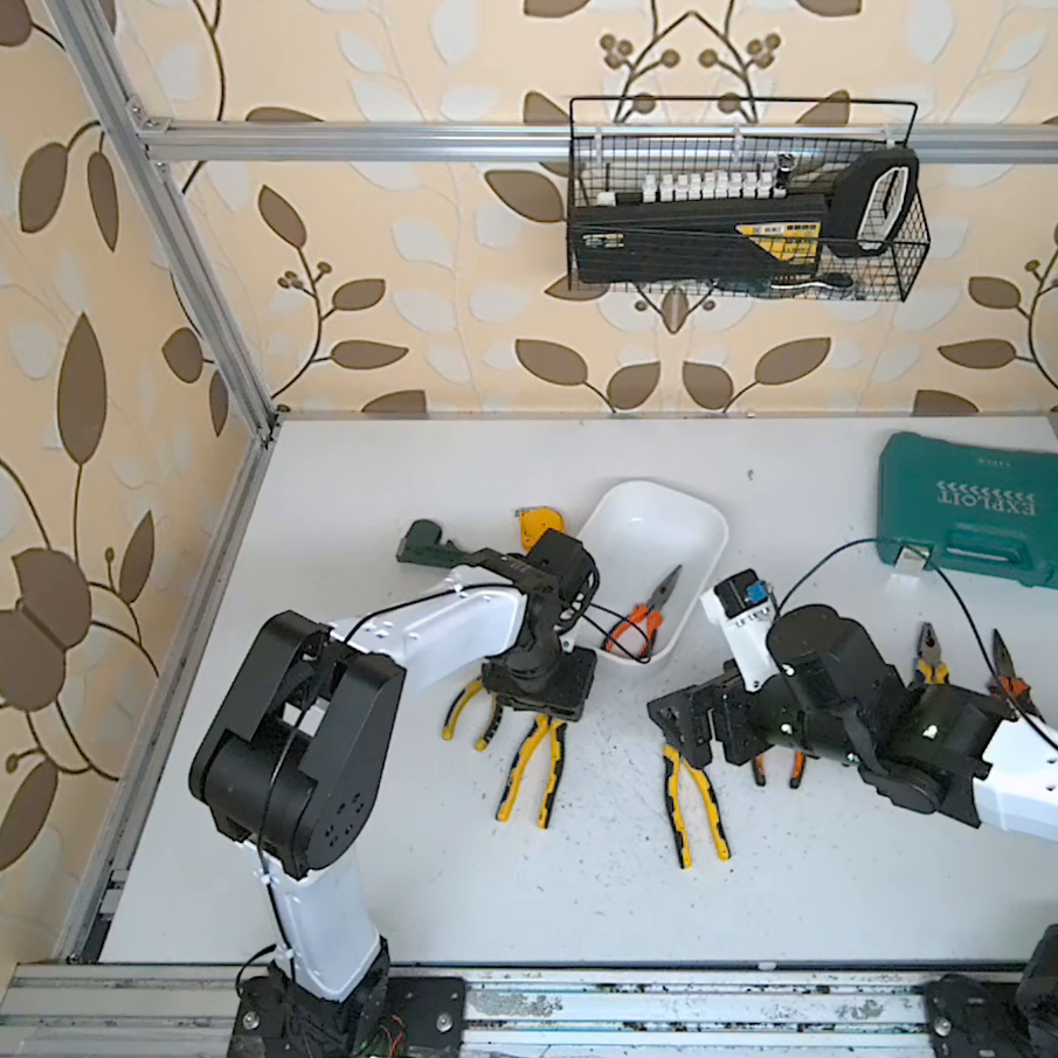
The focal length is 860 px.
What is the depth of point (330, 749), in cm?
48.7
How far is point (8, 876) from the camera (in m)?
0.768
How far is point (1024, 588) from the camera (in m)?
1.043
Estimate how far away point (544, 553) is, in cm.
78.9
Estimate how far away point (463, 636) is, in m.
0.603
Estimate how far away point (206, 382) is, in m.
1.143
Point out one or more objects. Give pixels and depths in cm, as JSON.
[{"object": "aluminium frame post", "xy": [268, 408], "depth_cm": 125.1}, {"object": "black yellow tool in basket", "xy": [802, 220], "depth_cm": 82.2}]
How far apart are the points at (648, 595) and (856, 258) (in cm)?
44.9
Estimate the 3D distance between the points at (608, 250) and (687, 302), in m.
0.288
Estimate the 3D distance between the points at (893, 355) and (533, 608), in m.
0.719
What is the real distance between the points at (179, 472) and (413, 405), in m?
0.323
